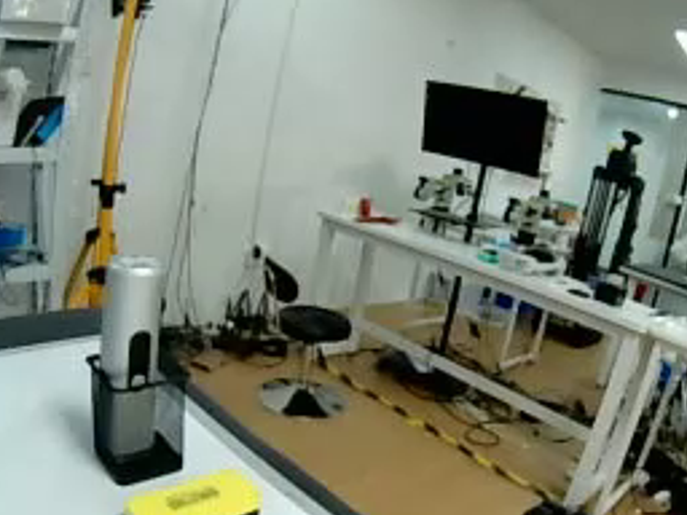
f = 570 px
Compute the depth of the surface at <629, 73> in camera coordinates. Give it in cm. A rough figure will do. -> It's about 523 centimetres away.
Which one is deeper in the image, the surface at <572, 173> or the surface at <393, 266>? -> The surface at <572, 173> is farther.
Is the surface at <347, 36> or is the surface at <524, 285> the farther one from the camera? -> The farther one is the surface at <347, 36>.
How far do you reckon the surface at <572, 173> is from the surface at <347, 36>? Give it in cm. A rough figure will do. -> Roughly 329 centimetres in a straight line.
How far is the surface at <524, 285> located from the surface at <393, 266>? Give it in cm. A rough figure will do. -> Looks like 212 centimetres.
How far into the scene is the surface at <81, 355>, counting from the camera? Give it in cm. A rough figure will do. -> The surface at <81, 355> sits about 70 centimetres away.
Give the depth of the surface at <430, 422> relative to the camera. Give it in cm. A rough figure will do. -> Depth: 236 centimetres.
